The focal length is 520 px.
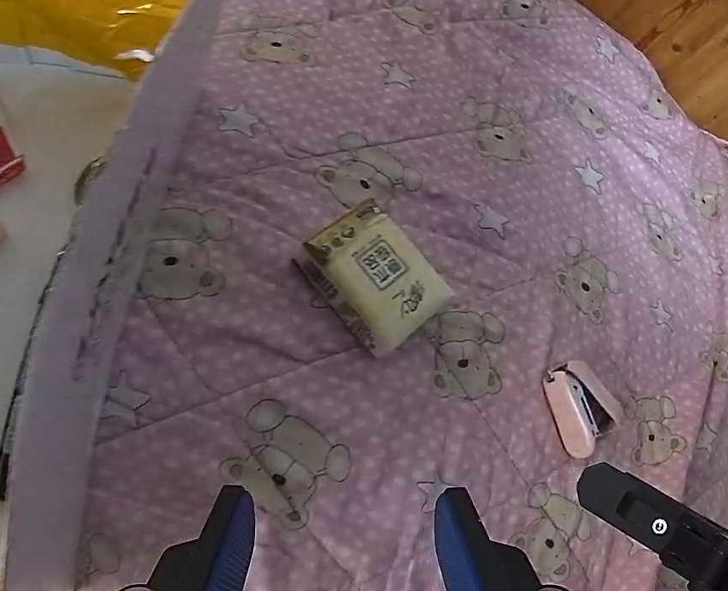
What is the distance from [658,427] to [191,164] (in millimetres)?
382

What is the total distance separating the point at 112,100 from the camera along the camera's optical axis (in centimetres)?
28.9

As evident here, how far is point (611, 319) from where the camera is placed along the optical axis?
1.201ft

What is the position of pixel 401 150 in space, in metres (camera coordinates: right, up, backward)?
(0.026, 0.100, -0.347)

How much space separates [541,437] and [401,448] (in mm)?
99

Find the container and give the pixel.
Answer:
(190, 70)

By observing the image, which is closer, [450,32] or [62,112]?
[62,112]

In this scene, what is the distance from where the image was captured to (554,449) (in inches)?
12.29

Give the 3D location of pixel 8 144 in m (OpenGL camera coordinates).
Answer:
(-0.203, 0.096, -0.243)

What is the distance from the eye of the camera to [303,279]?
11.48 inches

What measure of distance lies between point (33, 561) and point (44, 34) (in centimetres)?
30.0

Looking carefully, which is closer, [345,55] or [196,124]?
[196,124]

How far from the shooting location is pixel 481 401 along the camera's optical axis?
1.002 ft

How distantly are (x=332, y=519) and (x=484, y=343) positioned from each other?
0.470ft

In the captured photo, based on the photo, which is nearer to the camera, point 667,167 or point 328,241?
point 328,241

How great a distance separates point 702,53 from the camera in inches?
17.22

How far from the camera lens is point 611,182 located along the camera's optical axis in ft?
1.36

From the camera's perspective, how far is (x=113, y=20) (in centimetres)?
25.1

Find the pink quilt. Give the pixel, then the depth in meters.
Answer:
(514, 129), 0.394 meters
